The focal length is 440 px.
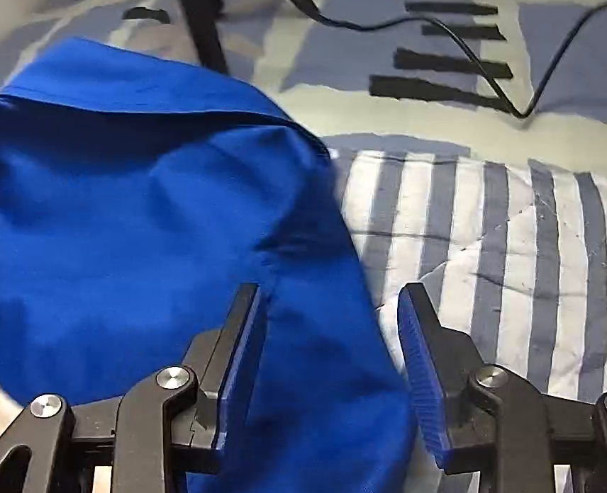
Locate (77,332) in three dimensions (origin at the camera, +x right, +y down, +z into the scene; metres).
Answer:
(-0.095, 0.039, 0.164)

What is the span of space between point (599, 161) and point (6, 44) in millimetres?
610

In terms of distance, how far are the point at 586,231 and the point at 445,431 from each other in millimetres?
124

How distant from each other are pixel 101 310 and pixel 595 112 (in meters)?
0.259

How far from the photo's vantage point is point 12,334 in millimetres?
174

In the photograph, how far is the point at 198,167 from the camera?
6.89 inches

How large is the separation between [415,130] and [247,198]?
0.306ft

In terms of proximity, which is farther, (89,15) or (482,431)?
(89,15)

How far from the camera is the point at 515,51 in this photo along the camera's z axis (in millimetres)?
220

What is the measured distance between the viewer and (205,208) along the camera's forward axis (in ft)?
0.563

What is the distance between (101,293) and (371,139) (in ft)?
0.473

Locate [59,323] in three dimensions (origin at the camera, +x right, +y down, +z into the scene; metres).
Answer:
(-0.107, 0.037, 0.169)

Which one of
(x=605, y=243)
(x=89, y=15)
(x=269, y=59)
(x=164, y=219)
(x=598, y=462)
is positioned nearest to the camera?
(x=598, y=462)

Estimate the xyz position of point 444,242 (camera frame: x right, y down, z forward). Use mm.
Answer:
(53, -1, 159)

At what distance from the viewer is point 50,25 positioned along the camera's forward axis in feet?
1.291

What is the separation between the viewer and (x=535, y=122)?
7.49 inches

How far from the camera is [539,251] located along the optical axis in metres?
0.149

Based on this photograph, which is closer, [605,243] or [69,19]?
[605,243]

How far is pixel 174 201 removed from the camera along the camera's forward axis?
0.176 meters

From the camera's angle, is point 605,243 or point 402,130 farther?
point 402,130

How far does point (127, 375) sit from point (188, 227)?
65mm

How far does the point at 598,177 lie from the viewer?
0.153m

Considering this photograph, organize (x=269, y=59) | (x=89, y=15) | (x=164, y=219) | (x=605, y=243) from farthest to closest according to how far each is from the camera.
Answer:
1. (x=89, y=15)
2. (x=269, y=59)
3. (x=164, y=219)
4. (x=605, y=243)
